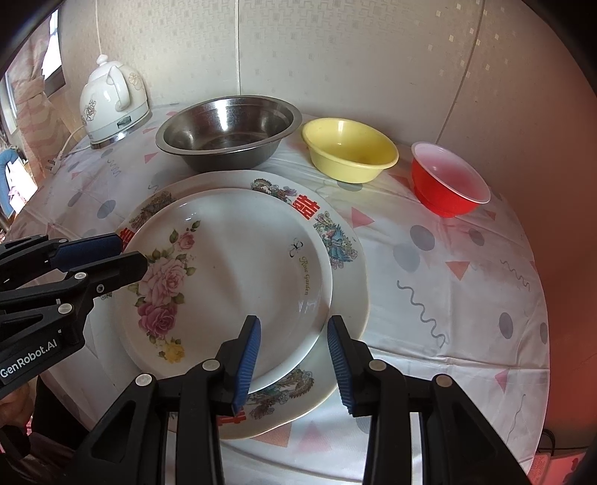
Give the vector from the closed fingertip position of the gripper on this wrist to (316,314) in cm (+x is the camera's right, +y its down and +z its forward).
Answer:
(1.2, -0.6, 0.0)

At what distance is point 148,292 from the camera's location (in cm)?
14.7

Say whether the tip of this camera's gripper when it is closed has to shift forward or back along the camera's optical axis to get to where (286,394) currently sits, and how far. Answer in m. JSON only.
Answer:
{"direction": "back", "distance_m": 0.022}

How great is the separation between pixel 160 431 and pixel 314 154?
260 millimetres

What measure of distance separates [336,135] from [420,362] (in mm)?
278

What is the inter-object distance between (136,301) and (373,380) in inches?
6.22

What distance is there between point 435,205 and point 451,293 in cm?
10.7

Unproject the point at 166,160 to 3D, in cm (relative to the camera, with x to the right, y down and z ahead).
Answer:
(-17.4, -13.7, 25.8)

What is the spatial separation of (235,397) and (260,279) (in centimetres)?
10.5

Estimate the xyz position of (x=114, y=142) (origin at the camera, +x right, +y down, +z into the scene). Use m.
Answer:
(-0.350, -0.230, 0.299)

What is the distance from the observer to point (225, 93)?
1.163ft

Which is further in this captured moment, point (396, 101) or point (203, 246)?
point (396, 101)

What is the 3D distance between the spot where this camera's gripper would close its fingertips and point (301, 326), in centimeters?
0.7

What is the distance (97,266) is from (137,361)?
0.062m

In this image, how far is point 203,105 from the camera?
0.256 meters

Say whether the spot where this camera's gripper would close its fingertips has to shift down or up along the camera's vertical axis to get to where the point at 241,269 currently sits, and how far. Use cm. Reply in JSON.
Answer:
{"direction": "up", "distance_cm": 3.0}

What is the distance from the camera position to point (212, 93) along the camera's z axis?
1.167 ft

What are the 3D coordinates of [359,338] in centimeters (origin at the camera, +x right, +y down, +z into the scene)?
(3.7, 4.4, 12.2)

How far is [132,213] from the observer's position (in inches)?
6.26

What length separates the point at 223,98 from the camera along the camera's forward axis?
10.38 inches

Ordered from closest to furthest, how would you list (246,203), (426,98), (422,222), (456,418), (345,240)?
(456,418) < (345,240) < (246,203) < (422,222) < (426,98)

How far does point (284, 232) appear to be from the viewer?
0.575ft

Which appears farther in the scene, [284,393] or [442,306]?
[442,306]

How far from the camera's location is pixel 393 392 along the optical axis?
0.062 metres

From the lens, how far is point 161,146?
0.192m

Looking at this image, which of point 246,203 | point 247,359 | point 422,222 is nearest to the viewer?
point 247,359
